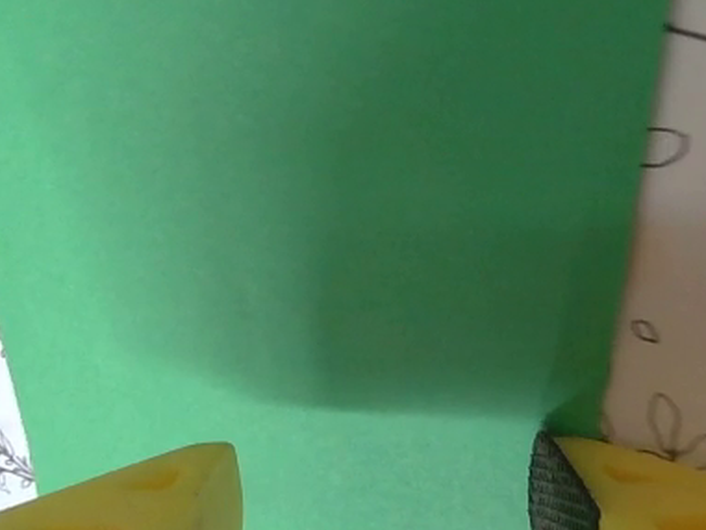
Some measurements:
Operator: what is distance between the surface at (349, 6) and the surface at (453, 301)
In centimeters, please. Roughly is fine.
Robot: roughly 4 centimeters
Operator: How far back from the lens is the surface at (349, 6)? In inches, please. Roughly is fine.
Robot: roughly 3 inches
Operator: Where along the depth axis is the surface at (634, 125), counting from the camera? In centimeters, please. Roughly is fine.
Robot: roughly 7 centimeters
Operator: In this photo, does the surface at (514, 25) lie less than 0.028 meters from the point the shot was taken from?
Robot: no
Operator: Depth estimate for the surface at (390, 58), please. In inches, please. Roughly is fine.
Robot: roughly 3 inches
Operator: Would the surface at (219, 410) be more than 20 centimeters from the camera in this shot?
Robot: no
